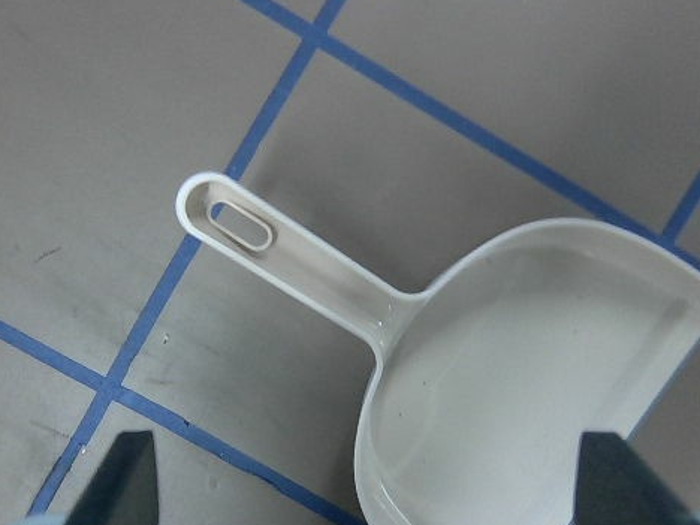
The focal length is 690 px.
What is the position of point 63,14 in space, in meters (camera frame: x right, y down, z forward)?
(-0.165, -0.143, 0.396)

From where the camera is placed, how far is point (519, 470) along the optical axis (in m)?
0.42

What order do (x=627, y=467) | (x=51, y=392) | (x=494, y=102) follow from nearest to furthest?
(x=627, y=467) < (x=51, y=392) < (x=494, y=102)

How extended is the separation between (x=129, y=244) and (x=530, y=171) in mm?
241

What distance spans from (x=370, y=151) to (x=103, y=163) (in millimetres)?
155

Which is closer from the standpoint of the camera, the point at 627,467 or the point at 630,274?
the point at 627,467

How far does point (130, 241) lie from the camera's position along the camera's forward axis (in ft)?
1.29

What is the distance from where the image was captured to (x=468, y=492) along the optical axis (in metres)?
0.41

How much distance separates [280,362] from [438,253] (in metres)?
0.12

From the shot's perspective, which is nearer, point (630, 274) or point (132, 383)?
point (132, 383)

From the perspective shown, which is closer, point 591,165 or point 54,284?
point 54,284

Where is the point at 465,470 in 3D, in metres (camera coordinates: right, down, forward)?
(0.069, 0.125, 0.414)

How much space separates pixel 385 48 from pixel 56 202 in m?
0.21

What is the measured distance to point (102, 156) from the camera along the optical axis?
0.39 meters

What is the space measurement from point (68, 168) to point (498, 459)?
1.005ft

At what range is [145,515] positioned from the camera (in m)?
0.13

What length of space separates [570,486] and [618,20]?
0.28 metres

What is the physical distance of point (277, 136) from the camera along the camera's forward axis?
407 mm

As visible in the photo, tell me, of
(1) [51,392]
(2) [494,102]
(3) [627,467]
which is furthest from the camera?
(2) [494,102]

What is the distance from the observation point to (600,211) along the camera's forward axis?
0.43 m

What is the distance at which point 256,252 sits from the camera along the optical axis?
40.3cm

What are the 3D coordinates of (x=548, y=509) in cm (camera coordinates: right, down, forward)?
(12.0, 15.0, 42.1)

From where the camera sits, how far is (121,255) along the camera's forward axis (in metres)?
0.39
